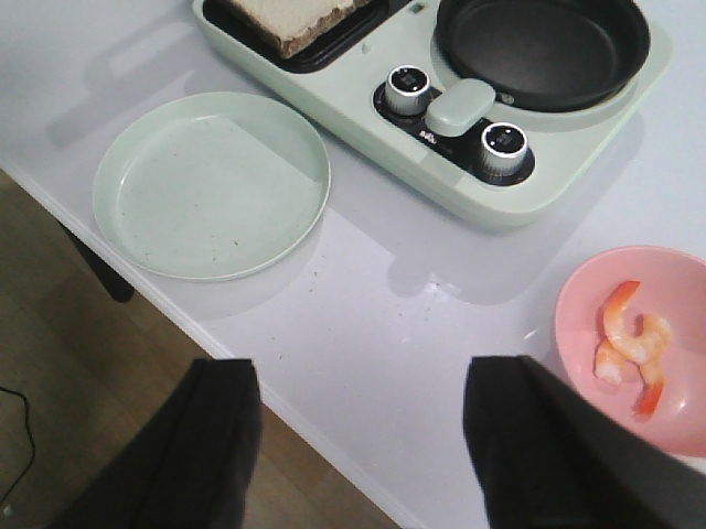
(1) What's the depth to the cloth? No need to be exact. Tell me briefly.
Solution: I can't see the cloth here.
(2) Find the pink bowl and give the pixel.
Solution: <686, 369>
